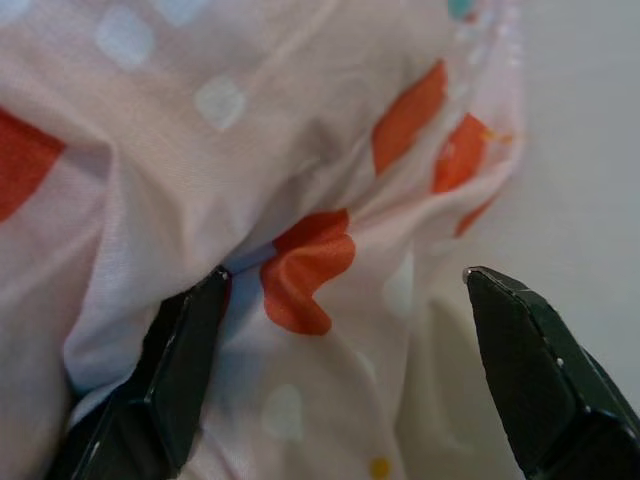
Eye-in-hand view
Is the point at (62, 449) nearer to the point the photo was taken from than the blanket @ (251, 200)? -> yes
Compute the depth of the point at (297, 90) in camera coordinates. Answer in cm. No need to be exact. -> roughly 8 cm
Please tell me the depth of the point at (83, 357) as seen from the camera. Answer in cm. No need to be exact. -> roughly 7 cm
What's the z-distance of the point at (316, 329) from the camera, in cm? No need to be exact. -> roughly 10 cm
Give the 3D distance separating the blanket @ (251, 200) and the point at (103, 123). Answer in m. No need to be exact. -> roughly 0.03 m
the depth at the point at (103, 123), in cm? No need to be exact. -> roughly 7 cm
